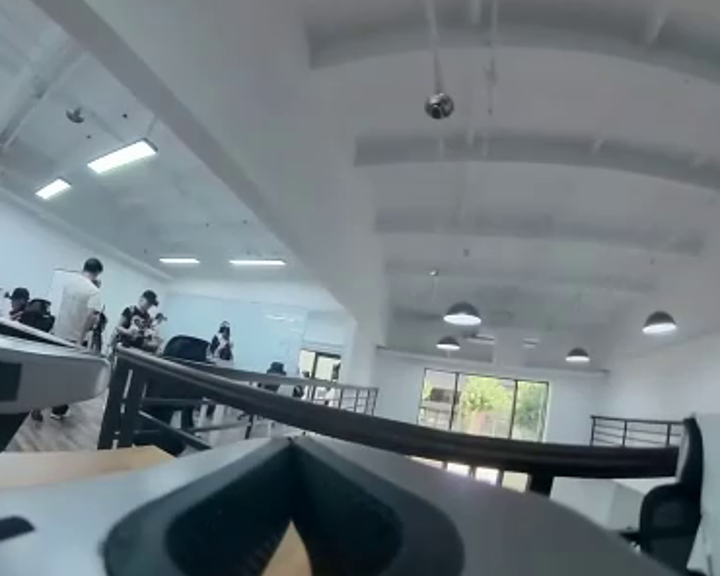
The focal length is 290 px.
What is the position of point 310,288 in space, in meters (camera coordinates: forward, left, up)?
(5.513, 0.934, -0.016)

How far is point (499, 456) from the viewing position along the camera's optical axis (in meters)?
0.653

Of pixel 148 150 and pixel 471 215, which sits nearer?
pixel 148 150

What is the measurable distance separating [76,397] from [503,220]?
15.724 ft

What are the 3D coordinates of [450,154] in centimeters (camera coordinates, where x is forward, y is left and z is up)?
(319.6, -105.7, 148.3)

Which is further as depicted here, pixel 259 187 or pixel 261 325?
pixel 261 325

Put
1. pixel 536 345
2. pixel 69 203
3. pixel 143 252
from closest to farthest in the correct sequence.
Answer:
pixel 69 203
pixel 143 252
pixel 536 345

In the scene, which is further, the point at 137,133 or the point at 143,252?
the point at 143,252

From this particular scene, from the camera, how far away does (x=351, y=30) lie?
6.573 feet

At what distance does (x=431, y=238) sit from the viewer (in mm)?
4675

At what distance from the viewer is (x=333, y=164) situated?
297.4 cm

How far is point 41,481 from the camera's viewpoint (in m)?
0.286

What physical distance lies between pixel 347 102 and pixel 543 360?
585.6 cm

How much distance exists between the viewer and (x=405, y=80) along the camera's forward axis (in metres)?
2.424

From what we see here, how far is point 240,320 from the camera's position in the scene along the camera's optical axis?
5191mm

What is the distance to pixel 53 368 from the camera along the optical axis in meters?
0.085

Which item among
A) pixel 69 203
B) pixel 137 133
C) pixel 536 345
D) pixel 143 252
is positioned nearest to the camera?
pixel 137 133

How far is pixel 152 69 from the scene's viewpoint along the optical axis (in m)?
0.891

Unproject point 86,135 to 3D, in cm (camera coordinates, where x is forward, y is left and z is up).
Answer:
(268.1, 367.1, 223.4)

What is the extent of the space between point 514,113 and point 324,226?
2221 mm

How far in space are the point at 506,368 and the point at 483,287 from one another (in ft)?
5.805

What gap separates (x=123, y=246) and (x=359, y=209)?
15.625ft

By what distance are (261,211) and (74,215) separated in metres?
4.838
